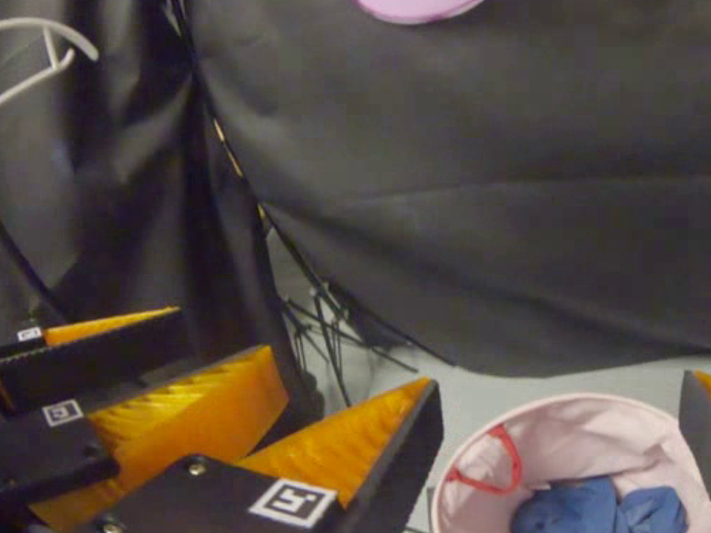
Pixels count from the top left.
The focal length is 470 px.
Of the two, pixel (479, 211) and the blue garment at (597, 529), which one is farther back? Pixel (479, 211) lies farther out.
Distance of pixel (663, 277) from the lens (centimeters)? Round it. Maybe 64 cm.
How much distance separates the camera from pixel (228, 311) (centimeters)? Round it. Looks like 92 cm.
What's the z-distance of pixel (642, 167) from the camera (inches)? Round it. I'd estimate 21 in.
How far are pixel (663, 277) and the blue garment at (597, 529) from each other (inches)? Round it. About 20 in, straight-line.
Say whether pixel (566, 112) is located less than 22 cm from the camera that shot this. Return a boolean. False
